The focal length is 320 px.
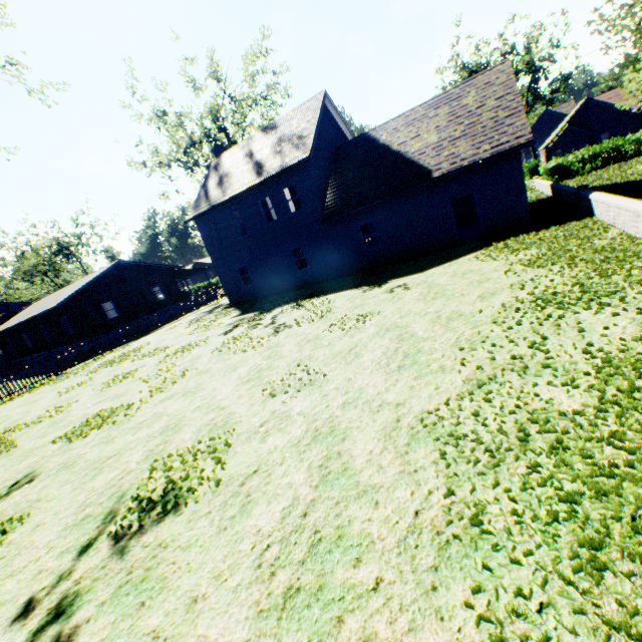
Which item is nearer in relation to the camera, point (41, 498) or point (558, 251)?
point (41, 498)

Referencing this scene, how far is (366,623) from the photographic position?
7.90ft

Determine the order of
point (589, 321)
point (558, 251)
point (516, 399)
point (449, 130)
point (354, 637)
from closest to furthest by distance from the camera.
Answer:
point (354, 637)
point (516, 399)
point (589, 321)
point (558, 251)
point (449, 130)

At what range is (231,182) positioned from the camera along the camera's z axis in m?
22.4

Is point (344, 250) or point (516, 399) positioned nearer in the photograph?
point (516, 399)

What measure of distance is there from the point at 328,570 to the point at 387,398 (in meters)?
2.69

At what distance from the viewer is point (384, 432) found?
4.41 m

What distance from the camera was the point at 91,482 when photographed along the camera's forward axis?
5922 mm

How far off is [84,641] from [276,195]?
66.0ft

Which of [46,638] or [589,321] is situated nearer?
[46,638]

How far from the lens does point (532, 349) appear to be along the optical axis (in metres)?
5.09

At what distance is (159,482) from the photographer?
16.9 feet

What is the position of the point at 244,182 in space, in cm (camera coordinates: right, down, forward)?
(-505, -915, 2114)

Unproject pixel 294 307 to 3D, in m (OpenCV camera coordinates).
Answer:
(-1.27, -0.65, 15.30)

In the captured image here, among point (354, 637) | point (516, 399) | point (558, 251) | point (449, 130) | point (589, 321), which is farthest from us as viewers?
point (449, 130)

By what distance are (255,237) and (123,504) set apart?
19.0 m

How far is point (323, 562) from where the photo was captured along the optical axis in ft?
9.75

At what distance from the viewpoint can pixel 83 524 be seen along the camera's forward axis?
15.7 feet

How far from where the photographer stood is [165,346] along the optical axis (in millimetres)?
16953

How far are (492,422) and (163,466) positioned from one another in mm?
5130

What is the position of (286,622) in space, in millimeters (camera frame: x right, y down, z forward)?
(-280, 2441, 2600)

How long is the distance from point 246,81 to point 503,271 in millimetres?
35561

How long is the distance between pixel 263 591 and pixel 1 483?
8.18 meters
